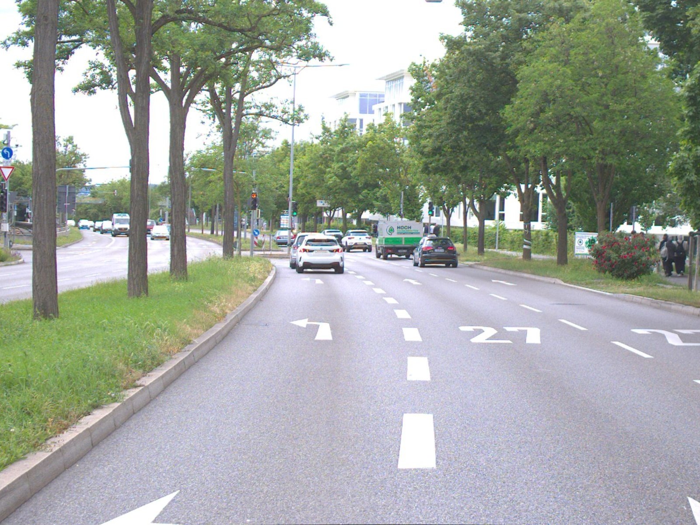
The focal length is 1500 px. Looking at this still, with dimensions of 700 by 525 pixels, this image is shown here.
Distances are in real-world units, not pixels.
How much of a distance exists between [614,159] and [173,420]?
135ft

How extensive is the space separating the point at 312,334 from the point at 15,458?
562 inches

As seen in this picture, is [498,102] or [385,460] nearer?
[385,460]

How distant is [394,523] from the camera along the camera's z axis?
25.6ft

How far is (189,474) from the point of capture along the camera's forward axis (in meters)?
9.33

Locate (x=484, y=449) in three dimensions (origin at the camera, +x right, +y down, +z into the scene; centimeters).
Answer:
(94, 130, 1049)

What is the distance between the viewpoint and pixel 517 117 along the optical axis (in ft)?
200

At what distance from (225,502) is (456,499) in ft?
4.28

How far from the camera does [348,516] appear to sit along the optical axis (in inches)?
313

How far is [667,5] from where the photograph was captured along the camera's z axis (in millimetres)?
31766

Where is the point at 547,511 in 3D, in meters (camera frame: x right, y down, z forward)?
(1.08, 1.35, 8.17)

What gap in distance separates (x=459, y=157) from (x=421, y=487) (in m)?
61.7

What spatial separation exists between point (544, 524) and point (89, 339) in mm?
8406

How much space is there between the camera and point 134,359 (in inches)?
574

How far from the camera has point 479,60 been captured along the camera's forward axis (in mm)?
57371

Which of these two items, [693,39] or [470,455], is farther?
[693,39]

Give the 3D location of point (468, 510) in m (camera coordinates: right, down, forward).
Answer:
(0.65, 1.34, 8.17)

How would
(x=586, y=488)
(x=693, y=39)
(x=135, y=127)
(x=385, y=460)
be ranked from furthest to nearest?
(x=693, y=39) > (x=135, y=127) > (x=385, y=460) > (x=586, y=488)

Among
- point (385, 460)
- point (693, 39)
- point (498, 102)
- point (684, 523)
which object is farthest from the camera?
point (498, 102)

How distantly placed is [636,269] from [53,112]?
30946mm

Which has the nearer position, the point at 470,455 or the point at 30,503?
the point at 30,503

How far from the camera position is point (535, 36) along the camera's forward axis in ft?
186

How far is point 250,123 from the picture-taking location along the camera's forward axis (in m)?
57.0
